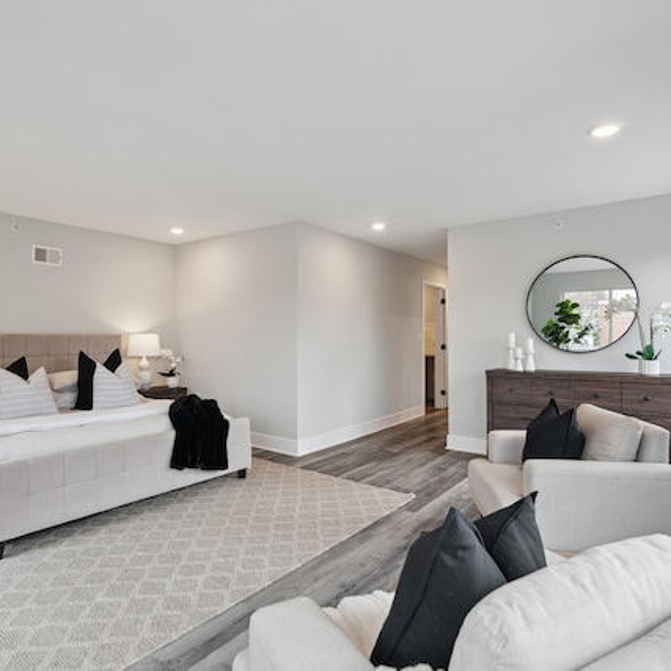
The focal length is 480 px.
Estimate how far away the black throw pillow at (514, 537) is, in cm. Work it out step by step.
Endpoints: (502, 507), (532, 573)
Actual size ≈ 16.6 cm
Size in pixels = sqrt((532 - 502)^2 + (573 - 507)^2) = 72 px
Distance from the camera = focal length * actual size / size in pixels = 480 * 16.6 / 72 = 110.7 cm
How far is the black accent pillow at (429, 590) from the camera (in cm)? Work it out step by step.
Endpoints: (472, 522), (374, 665)
Actual size ≈ 34.6 cm
Size in pixels = sqrt((472 - 374)^2 + (665 - 522)^2) = 173 px
Distance from the camera = focal length * actual size / size in pixels = 480 * 34.6 / 173 = 96.0 cm
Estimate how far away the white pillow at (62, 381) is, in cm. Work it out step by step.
Endpoints: (48, 381), (77, 381)
Actual size ≈ 26.2 cm
Size in pixels = 77 - 48 = 29 px
Distance from the camera = focal length * actual size / size in pixels = 480 * 26.2 / 29 = 433.7 cm
